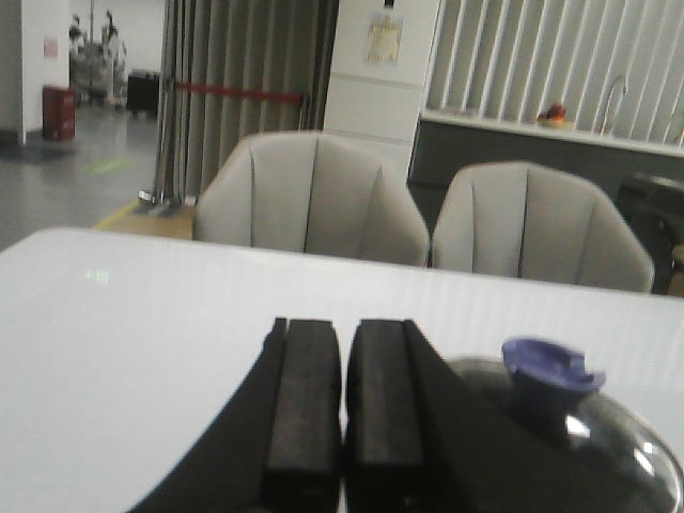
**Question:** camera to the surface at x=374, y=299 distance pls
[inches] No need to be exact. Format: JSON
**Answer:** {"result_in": 29}

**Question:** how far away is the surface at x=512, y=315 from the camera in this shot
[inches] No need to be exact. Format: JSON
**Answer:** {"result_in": 30}

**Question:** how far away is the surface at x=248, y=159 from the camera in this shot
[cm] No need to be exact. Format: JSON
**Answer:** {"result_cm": 111}

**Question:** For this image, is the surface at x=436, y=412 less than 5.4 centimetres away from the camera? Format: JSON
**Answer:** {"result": false}

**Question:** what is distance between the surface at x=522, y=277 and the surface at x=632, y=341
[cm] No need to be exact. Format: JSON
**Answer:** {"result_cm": 49}

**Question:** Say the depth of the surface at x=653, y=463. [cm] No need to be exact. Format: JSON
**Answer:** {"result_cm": 31}

